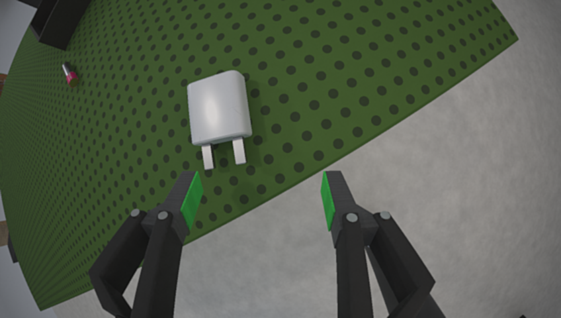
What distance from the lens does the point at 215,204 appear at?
0.150 meters

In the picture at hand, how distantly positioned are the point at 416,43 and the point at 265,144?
0.407ft

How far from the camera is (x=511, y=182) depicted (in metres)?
0.719

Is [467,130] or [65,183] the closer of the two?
[65,183]

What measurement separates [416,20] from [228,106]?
0.469 feet

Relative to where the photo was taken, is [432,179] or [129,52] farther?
[432,179]

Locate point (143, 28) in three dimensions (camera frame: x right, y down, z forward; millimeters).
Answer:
(-132, -125, 166)

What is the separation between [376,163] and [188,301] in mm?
1254

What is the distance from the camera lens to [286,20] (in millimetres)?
138

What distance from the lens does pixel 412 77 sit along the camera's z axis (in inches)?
4.82

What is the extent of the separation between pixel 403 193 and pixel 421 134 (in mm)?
258

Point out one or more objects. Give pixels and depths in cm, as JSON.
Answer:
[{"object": "battery", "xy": [70, 74], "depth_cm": 17.8}, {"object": "plug", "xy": [219, 114], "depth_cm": 12.8}]

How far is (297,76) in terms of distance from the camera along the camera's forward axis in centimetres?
13.7

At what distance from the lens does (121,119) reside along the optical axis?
169 millimetres

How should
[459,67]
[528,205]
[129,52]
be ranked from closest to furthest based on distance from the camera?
[459,67], [129,52], [528,205]

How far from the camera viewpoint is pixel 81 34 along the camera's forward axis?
19.4cm

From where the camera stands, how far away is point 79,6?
7.18 inches

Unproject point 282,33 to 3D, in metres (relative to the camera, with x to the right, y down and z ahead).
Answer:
(0.001, -0.085, 0.139)
